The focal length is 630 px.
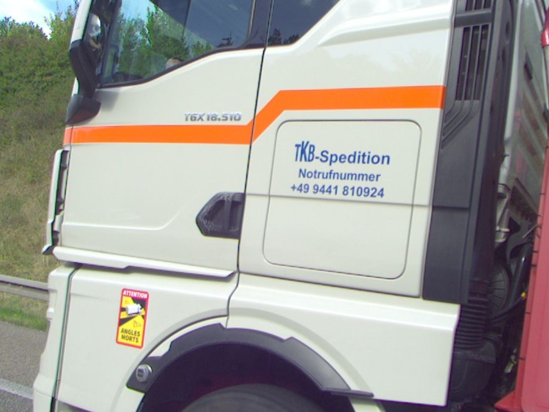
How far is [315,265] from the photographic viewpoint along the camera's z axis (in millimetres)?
2485

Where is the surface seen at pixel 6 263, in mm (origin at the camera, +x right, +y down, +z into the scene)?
(-7364, 1521, 17064)

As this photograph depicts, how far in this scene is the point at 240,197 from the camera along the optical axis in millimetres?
2672

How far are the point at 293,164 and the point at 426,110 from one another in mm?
546

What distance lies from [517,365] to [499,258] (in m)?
0.47

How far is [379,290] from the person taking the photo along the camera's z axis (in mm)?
2369

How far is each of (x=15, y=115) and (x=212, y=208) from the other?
104 feet

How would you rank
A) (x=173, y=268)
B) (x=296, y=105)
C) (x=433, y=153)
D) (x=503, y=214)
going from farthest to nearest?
(x=173, y=268)
(x=296, y=105)
(x=433, y=153)
(x=503, y=214)

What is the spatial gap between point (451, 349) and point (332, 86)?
42.0 inches

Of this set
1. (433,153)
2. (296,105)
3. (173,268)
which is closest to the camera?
(433,153)

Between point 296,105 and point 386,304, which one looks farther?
point 296,105

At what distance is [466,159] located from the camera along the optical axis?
7.43 ft

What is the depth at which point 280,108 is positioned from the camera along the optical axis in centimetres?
265

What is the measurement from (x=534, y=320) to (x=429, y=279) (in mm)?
593

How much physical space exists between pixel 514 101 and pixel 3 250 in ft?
57.0

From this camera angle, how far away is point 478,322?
2.20 metres

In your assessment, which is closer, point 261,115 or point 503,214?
point 503,214

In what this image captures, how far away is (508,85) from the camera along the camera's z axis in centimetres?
225

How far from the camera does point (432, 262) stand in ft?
7.51

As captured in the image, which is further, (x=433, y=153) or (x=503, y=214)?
(x=433, y=153)

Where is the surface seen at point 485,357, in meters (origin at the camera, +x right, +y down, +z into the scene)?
(0.71, 0.49, 2.12)

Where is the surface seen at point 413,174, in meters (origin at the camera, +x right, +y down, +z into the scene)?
(0.51, -0.11, 2.36)

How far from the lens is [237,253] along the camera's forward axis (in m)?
2.65
